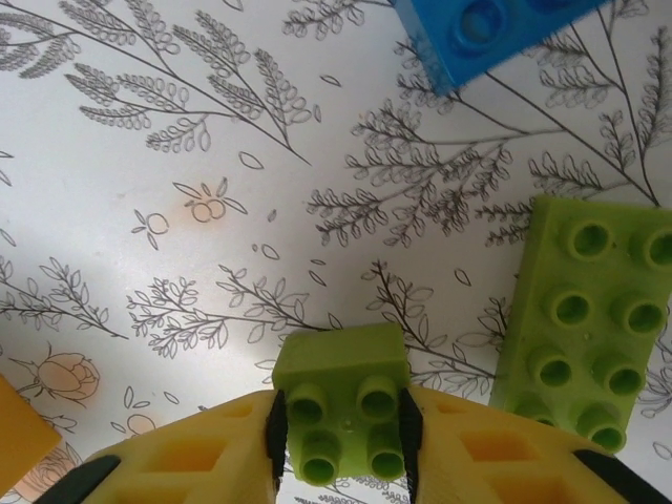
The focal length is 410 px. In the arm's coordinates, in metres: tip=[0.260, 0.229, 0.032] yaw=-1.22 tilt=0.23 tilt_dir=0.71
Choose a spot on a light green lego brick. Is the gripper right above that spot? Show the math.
Light green lego brick: pixel (589, 314)
Where the gripper would land: (344, 407)
Error right in the image ≈ 0.055 m
Error up in the image ≈ 0.020 m
Image right, in the arm's axes = (cos(yaw), sin(yaw)) = (cos(-1.22), sin(-1.22)) = (0.344, -0.939)
Image up, in the arm's axes = (-sin(yaw), cos(yaw)) = (0.939, 0.344)
Move = error right × image right + error up × image up = 0.055 × (0.344, -0.939) + 0.020 × (0.939, 0.344) = (0.038, -0.045) m
Goal = tip + move = (0.260, 0.229) + (0.038, -0.045) = (0.298, 0.184) m
Length of the move = √(0.038² + (-0.045)²) = 0.059 m
Lined up (within 0.02 m)? 0.059 ≥ 0.02, so no
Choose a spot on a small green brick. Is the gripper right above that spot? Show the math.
Small green brick: pixel (341, 378)
Where the gripper would land: (344, 407)
Error right in the image ≈ 0.000 m
Error up in the image ≈ 0.009 m
Image right, in the arm's axes = (cos(yaw), sin(yaw)) = (cos(-1.22), sin(-1.22)) = (0.344, -0.939)
Image up, in the arm's axes = (-sin(yaw), cos(yaw)) = (0.939, 0.344)
Move = error right × image right + error up × image up = 0.000 × (0.344, -0.939) + 0.009 × (0.939, 0.344) = (0.008, 0.003) m
Goal = tip + move = (0.260, 0.229) + (0.008, 0.003) = (0.268, 0.232) m
Length of the move = √(0.008² + 0.003²) = 0.009 m
Lined up (within 0.02 m)? 0.009 < 0.02, so yes
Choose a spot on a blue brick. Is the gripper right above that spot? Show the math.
Blue brick: pixel (463, 37)
Where the gripper would land: (344, 407)
Error right in the image ≈ 0.023 m
Error up in the image ≈ 0.076 m
Image right, in the arm's axes = (cos(yaw), sin(yaw)) = (cos(-1.22), sin(-1.22)) = (0.344, -0.939)
Image up, in the arm's axes = (-sin(yaw), cos(yaw)) = (0.939, 0.344)
Move = error right × image right + error up × image up = 0.023 × (0.344, -0.939) + 0.076 × (0.939, 0.344) = (0.079, 0.005) m
Goal = tip + move = (0.260, 0.229) + (0.079, 0.005) = (0.339, 0.234) m
Length of the move = √(0.079² + 0.005²) = 0.079 m
Lined up (within 0.02 m)? 0.079 ≥ 0.02, so no
